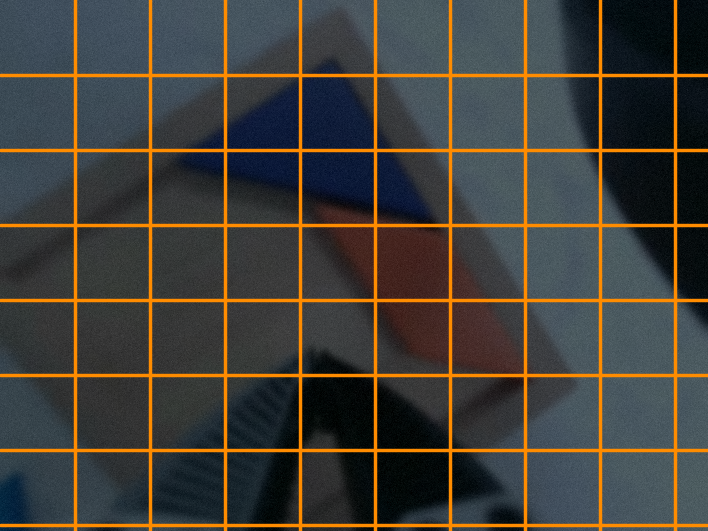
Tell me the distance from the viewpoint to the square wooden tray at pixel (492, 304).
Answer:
about 13.3 centimeters
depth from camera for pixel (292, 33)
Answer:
about 12.3 centimeters
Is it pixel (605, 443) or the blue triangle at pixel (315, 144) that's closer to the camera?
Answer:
the blue triangle at pixel (315, 144)
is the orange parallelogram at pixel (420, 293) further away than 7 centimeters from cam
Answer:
yes
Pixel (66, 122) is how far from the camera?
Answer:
about 12.9 centimeters
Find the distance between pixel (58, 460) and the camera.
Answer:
about 13.6 centimeters
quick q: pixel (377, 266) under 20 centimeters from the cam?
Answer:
yes
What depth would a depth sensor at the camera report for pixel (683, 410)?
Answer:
about 14.7 centimeters
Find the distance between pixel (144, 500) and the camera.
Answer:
about 7.9 centimeters
